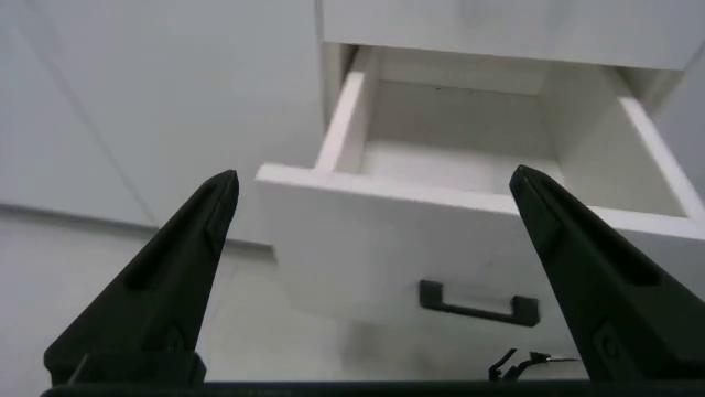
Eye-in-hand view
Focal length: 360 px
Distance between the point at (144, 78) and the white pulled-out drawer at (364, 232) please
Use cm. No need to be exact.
Around 40 centimetres
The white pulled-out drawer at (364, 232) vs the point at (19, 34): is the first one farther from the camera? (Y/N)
N
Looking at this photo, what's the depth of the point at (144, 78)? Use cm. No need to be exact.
Around 48 centimetres
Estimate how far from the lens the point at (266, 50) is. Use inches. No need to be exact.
Around 17 inches
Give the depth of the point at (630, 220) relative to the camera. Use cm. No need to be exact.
Around 24 centimetres
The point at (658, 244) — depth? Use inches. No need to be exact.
Around 10 inches
